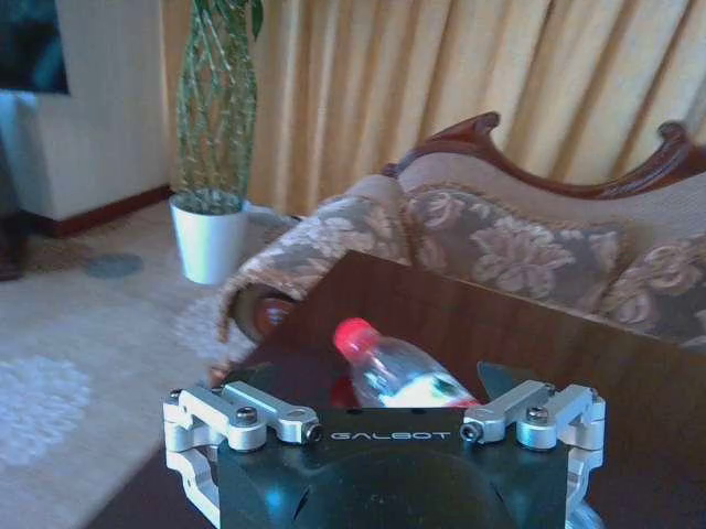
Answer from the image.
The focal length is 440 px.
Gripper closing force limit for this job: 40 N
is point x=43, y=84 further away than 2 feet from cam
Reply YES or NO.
YES
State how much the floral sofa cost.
Can't tell from the photo.
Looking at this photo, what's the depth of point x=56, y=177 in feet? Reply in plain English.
Point x=56, y=177 lies at roughly 6.6 feet from the camera.
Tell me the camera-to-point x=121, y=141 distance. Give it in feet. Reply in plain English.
Point x=121, y=141 lies at roughly 7.5 feet from the camera.
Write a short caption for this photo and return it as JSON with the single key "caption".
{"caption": "A robot gripper over a dark wooden table in a living room with a floral sofa and a potted plant"}
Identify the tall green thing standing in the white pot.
It is a potted plant with woven green stems.
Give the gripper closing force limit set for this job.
40 N
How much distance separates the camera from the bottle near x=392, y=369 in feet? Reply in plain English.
Looking through the camera, the bottle near x=392, y=369 is about 1.0 feet away.
